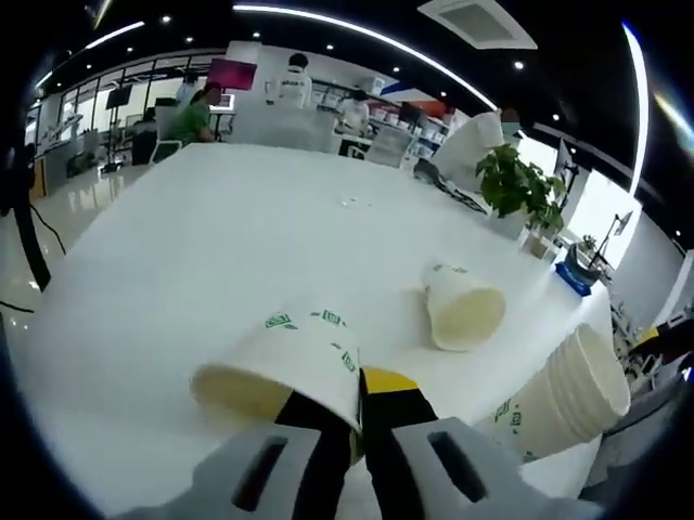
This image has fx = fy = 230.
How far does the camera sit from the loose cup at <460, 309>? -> Approximately 171 millimeters.
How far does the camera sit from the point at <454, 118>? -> Approximately 4477 millimeters.
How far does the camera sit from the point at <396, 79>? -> Approximately 3963 millimeters.
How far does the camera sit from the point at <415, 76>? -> Approximately 3689 millimeters.
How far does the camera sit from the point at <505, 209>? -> Approximately 644 millimeters.
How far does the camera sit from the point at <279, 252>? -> Approximately 249 millimeters.
